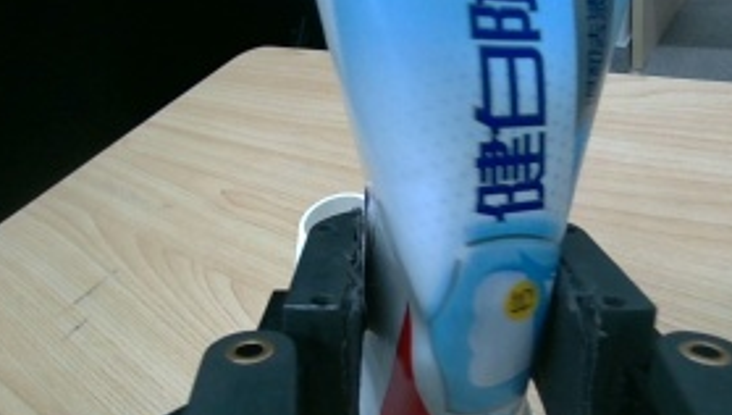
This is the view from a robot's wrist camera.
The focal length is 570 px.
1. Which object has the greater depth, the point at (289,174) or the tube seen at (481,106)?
Looks like the point at (289,174).
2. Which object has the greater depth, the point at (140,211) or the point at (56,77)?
Looks like the point at (56,77).
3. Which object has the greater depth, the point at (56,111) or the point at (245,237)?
Looks like the point at (56,111).
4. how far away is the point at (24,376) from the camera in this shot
0.294 m or so.
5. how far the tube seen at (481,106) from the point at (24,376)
Straight line: 0.308 m.
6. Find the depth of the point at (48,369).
0.294 m, roughly.
